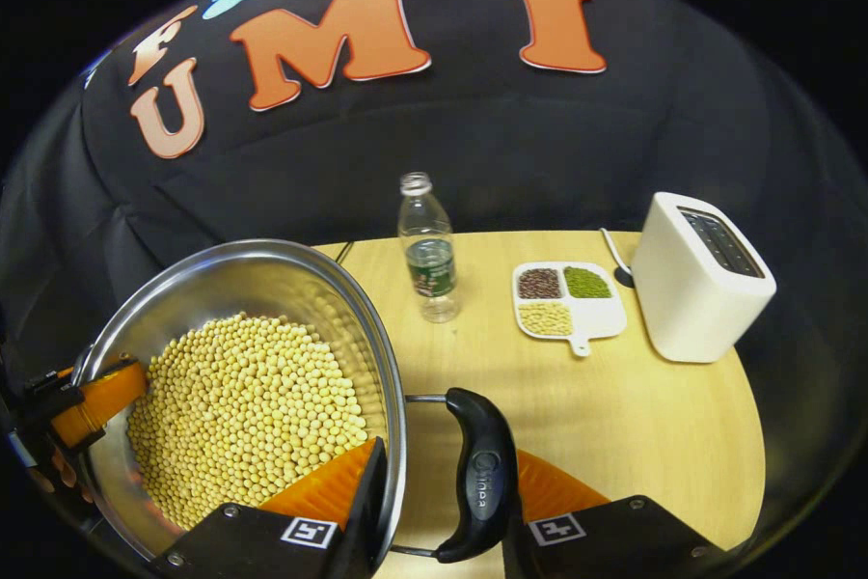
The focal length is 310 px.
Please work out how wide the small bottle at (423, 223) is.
approximately 2.1 in

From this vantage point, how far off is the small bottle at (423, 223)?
approximately 12.5 in

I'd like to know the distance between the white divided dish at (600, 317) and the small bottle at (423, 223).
approximately 10.3 in

